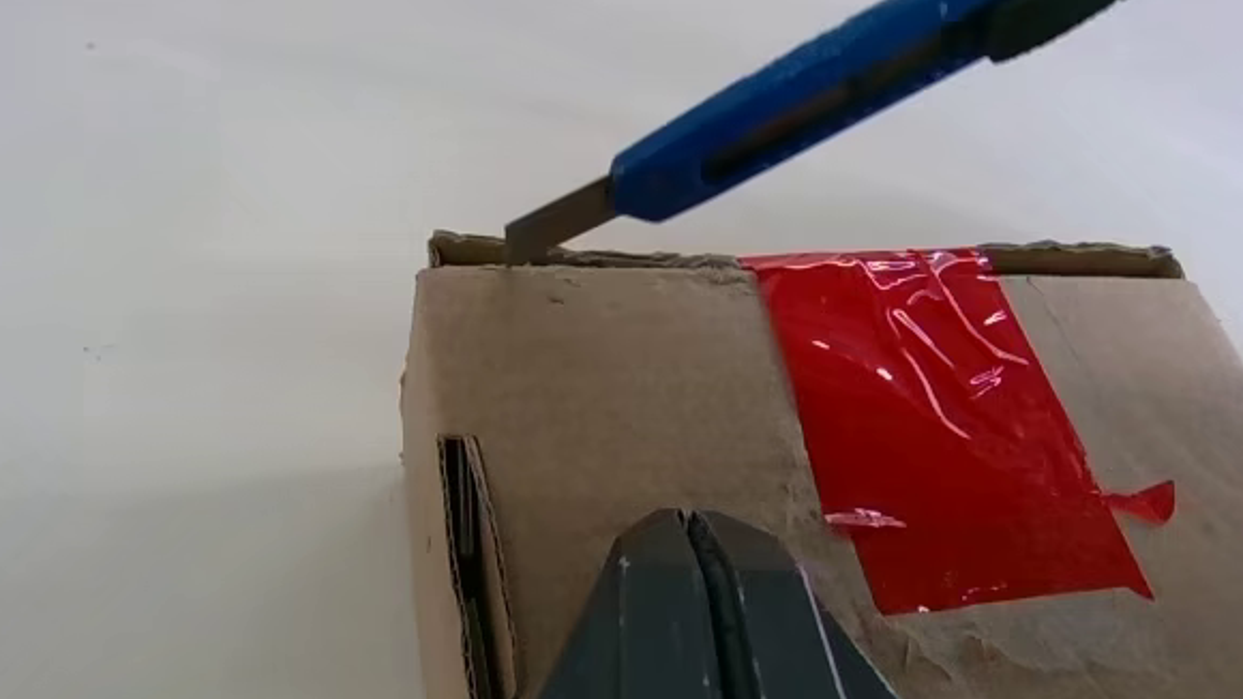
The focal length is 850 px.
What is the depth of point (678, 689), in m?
0.063
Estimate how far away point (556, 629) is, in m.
0.095
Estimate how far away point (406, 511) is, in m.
0.142
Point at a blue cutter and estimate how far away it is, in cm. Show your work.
Position in the image: (845, 76)
Edge pixels: (816, 39), (855, 123)
Apparent size = √((855 − 816)² + (123 − 39)²) = 93 px
Real size ≈ 1.1 cm
Depth = focal length × real size ÷ apparent size = 850 × 1.1 ÷ 93 = 10.1 cm
